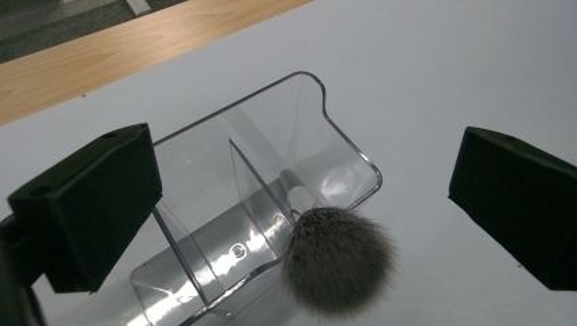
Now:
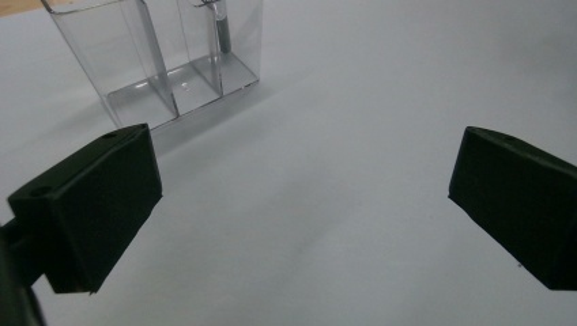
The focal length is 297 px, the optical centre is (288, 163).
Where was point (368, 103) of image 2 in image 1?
[485, 268]
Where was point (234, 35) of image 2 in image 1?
hidden
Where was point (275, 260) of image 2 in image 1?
out of view
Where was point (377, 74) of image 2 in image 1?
hidden
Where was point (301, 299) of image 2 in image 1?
out of view
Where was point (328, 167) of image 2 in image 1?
out of view
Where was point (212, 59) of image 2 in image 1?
hidden
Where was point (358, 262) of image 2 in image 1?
out of view
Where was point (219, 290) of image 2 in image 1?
out of view
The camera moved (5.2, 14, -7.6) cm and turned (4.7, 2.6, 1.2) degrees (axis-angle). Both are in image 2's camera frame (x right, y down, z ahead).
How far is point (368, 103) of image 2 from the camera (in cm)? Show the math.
In image 1: (485, 268)
Lens distortion: small
Corrected for the turn = (485, 268) rotated by (-4.7, -2.6, -1.2) degrees = (474, 289)
Disparity in y = 289 - 103 = 186 px
Pixels from centre = 289 - 163 = 126 px
Depth = (focal length · move down - pixels from centre · move ahead) / disparity = (297 · 14 - 126 · (-7.6)) / 186 = (4158 - (-957.6)) / 186 = 5115.6 / 186 = 27.5 cm
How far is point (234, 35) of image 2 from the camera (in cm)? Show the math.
In image 1: hidden, so can't triangulate
Depth by eye ≈ 21.7 cm
